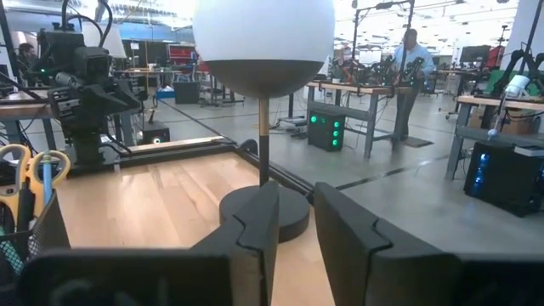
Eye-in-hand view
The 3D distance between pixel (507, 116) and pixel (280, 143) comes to 2.56 meters.
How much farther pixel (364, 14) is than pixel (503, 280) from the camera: 4.44 meters.
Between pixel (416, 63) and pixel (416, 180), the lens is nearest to pixel (416, 180).
